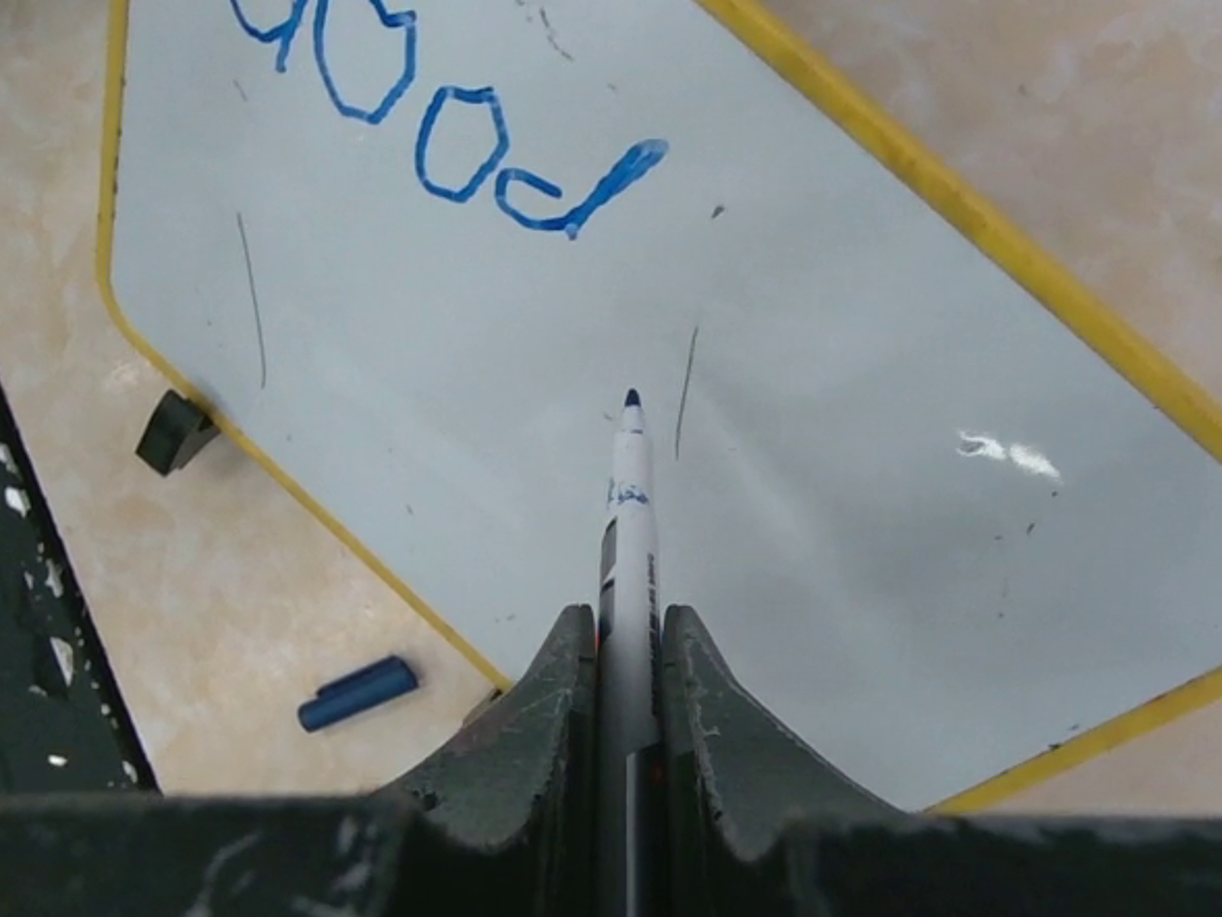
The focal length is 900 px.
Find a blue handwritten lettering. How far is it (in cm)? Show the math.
Pixel: (482, 94)
Edge pixels: (459, 202), (465, 90)
Size in pixels = sqrt((465 - 459)^2 + (202 - 90)^2) = 112 px
Real size ≈ 2.4 cm
Depth = focal length * real size / size in pixels = 900 * 2.4 / 112 = 19.3 cm
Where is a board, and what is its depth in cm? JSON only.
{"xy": [482, 212], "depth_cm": 20.3}
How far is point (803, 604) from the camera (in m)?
0.21
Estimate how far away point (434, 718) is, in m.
0.32
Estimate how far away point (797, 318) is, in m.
0.18
